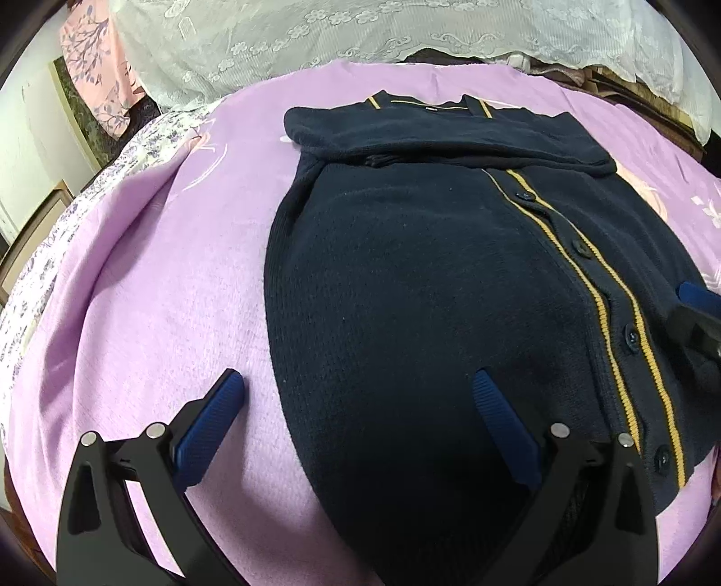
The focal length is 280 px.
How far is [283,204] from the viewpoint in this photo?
6.08 inches

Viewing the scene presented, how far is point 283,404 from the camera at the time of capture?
0.092 m

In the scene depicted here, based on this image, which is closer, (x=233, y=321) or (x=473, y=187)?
(x=233, y=321)

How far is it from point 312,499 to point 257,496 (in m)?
0.022

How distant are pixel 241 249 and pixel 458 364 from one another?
0.135 m

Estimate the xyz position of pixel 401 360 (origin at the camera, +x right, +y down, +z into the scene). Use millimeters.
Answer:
(16, 24, 100)

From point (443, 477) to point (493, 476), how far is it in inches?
0.77

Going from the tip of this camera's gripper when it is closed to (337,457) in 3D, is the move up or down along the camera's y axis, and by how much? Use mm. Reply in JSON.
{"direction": "down", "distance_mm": 19}

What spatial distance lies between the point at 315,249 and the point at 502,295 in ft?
0.293

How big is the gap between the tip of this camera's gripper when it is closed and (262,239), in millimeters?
94

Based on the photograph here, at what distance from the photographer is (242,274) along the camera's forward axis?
14.4 cm

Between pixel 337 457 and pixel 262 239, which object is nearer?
pixel 337 457

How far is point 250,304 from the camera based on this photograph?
0.431ft

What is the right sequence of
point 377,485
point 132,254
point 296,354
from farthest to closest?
point 132,254, point 296,354, point 377,485

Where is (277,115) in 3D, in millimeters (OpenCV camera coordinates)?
(-117, -264, 332)

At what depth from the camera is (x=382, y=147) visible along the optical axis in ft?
0.581

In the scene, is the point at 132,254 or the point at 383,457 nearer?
the point at 383,457

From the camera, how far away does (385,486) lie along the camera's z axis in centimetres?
7.5

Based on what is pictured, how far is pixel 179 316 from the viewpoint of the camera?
0.439 feet

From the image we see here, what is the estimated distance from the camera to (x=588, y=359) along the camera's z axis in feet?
0.285

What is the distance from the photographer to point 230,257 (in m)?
0.154

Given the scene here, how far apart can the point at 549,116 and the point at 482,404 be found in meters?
0.417

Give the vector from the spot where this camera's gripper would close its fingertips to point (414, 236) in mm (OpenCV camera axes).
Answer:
(29, -64, 3)

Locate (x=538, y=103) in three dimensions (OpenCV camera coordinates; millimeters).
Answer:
(272, -289, 274)

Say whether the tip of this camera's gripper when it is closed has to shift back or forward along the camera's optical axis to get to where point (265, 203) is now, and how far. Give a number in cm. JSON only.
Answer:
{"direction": "forward", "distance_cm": 5.1}

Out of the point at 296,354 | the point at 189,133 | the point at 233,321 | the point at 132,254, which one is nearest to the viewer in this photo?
the point at 296,354

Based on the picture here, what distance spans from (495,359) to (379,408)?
49mm
